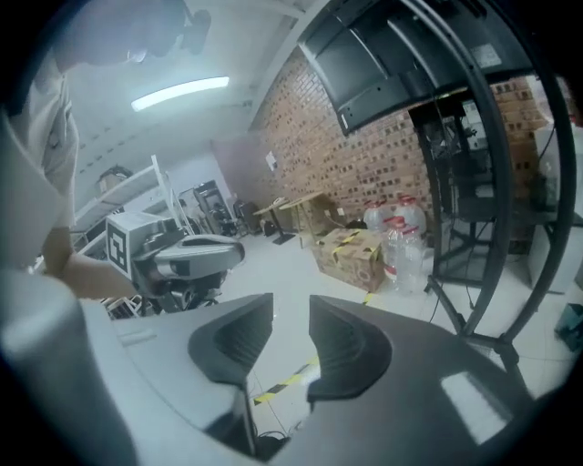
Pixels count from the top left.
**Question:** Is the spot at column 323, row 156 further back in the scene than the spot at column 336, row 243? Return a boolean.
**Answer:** true

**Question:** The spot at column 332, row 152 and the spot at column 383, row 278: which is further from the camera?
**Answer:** The spot at column 332, row 152 sits farther back.

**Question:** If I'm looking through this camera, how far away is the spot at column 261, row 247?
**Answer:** That's 9.5 feet.

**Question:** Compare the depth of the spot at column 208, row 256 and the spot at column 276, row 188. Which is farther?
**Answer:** The spot at column 276, row 188, by depth.

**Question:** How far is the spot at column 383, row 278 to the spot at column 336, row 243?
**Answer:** Best guess: 1.5 feet.

